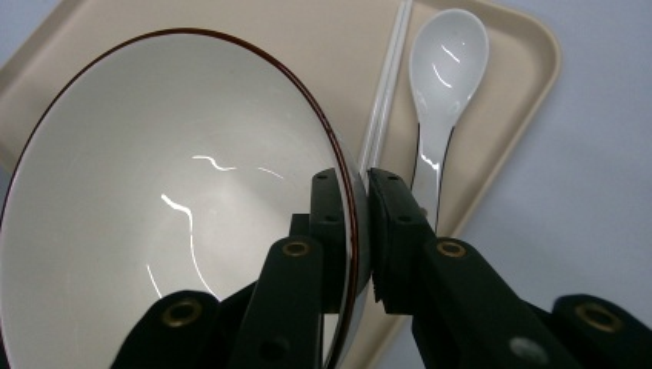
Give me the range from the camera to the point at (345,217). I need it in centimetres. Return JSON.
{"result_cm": 8.3}

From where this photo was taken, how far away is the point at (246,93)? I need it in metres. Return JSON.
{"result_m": 0.131}

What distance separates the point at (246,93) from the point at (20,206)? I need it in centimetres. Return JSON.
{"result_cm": 10.2}

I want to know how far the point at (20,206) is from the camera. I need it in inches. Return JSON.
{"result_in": 5.2}

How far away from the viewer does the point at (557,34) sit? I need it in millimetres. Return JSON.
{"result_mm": 194}

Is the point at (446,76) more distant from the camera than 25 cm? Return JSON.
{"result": false}

